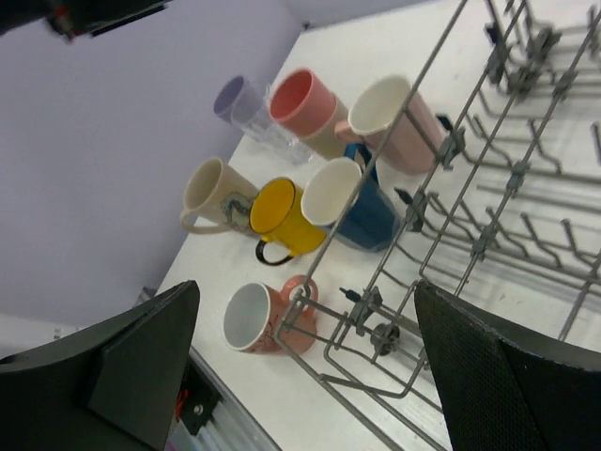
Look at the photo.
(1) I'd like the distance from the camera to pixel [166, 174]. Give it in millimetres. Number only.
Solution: 792
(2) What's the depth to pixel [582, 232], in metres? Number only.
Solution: 0.330
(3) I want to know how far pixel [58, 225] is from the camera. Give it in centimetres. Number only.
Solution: 69.1
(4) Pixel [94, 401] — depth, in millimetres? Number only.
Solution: 80
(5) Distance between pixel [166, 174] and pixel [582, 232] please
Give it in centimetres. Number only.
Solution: 73.1
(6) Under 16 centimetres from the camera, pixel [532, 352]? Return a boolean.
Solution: True
